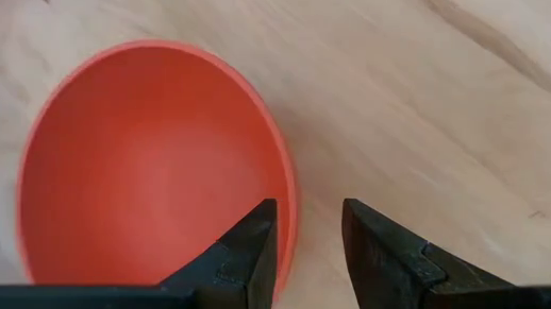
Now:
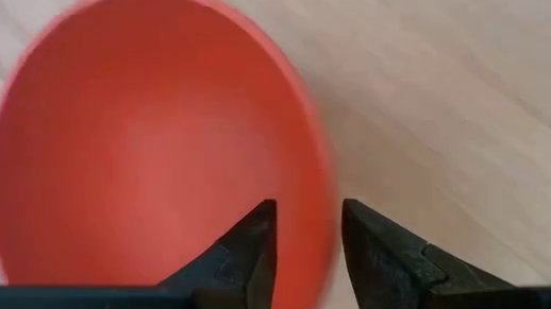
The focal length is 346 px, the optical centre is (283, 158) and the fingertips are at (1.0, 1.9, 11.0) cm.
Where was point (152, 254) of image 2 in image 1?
[152, 255]
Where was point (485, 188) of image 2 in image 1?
[419, 200]
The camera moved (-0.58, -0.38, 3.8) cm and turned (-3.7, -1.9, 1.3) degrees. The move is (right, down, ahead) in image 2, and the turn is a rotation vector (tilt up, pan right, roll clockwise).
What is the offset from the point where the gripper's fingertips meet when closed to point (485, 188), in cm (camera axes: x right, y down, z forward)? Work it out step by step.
Same point in image 1: (419, 200)
Lens distortion: small
With the camera's turn undone = (419, 200) rotated by (3.7, 1.9, -1.3) degrees = (432, 175)
Parallax in x = 432 − 485 = -53 px
Pixels from centre = 432 − 283 = 149 px
Depth = (focal length × move right − pixels from centre × move ahead) ÷ parallax = (346 × (-0.58) − 149 × 3.8) ÷ (-53) = (-200.68 − 566.2) ÷ (-53) = -766.88 ÷ (-53) = 14.5 cm
Right of the camera = (x − centre x) × depth ÷ focal length = (485 − 283) × 14.5 ÷ 346 = 8.5 cm
Down from the camera = (y − centre y) × depth ÷ focal length = (188 − 158) × 14.5 ÷ 346 = 1.3 cm
Offset = (right, down, depth) − fingertips = (8.5, 1.3, 14.5) − (1.0, 1.9, 11.0) = (7.5, -0.6, 3.5) cm
Between the fingers? no
